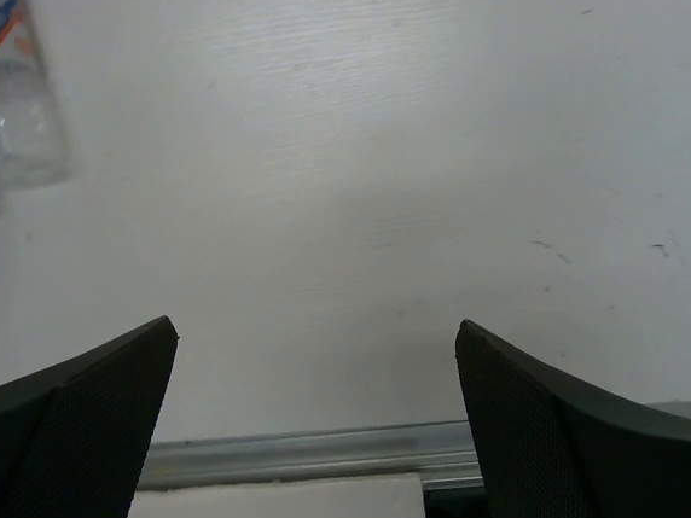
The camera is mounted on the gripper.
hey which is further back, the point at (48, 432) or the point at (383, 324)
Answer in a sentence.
Looking at the point at (48, 432) and the point at (383, 324), the one further back is the point at (383, 324).
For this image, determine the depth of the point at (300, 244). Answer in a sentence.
Looking through the camera, the point at (300, 244) is about 14.8 in away.
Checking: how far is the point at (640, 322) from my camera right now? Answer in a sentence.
Judging by eye, the point at (640, 322) is 14.6 in from the camera.
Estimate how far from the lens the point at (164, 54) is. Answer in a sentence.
The camera is separated from the point at (164, 54) by 13.9 in.
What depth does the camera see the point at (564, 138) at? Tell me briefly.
The depth of the point at (564, 138) is 13.6 in.
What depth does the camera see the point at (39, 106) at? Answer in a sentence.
Looking through the camera, the point at (39, 106) is about 14.5 in away.
